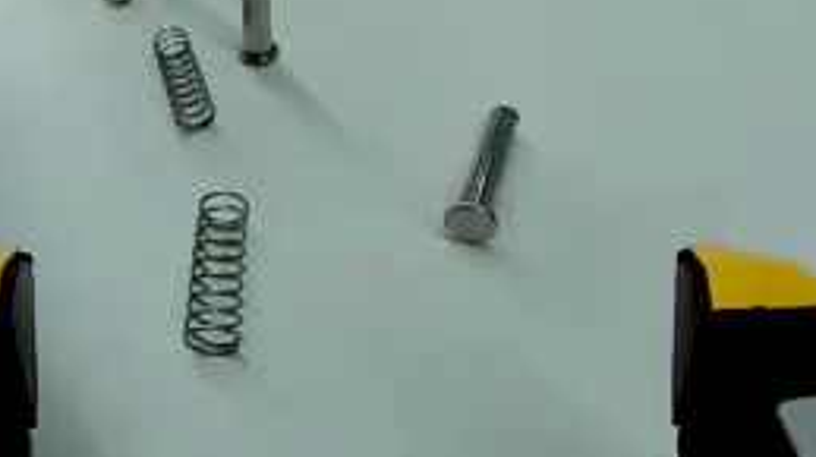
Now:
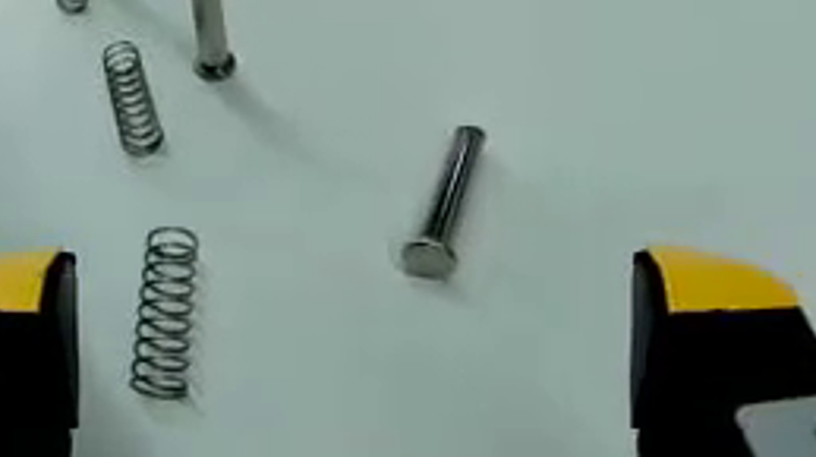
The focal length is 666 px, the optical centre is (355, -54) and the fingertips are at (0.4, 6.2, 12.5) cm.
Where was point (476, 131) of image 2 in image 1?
[510, 111]
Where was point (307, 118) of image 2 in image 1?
[346, 103]
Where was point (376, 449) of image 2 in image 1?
[421, 404]
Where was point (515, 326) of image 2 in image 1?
[550, 291]
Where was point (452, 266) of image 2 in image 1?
[492, 230]
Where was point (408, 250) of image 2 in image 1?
[450, 215]
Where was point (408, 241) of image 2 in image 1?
[450, 206]
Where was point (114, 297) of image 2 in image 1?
[163, 260]
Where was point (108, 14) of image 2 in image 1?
[152, 7]
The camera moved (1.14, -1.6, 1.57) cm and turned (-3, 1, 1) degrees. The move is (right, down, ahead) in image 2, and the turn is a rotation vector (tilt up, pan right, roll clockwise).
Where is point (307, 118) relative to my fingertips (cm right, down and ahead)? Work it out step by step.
Match in image 1: (346, 103)
Lens distortion: small
Without the rotation = (346, 103) rotated by (3, -1, -1) degrees = (337, 67)
Disparity in y = 67 - 118 = -51 px
Pixels from centre = 67 - (-54) = 121 px
Depth = (focal length * move down - pixels from centre * move ahead) / disparity = (666 * (-1.6) - 121 * 1.57) / (-51) = (-1065.6 - 189.97) / (-51) = -1255.57 / (-51) = 24.6 cm
Right of the camera = (x - centre x) * depth / focal length = (307 - 355) * 24.6 / 666 = -1.8 cm
Down from the camera = (y - centre y) * depth / focal length = (118 - (-54)) * 24.6 / 666 = 6.4 cm
Offset = (right, down, depth) - fingertips = (-1.8, 6.4, 24.6) - (0.4, 6.2, 12.5) = (-2.2, 0.2, 12.1) cm
Between the fingers? no
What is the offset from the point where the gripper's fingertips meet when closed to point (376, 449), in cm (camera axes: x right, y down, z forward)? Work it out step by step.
Match in image 1: (421, 404)
Lens distortion: too large to triangulate
Estimated depth: about 13.2 cm
Right of the camera: about 0.5 cm
Down from the camera: about 12.6 cm
Offset = (right, down, depth) - fingertips = (0.5, 12.6, 13.2) - (0.4, 6.2, 12.5) = (0.1, 6.4, 0.7) cm
Between the fingers? no
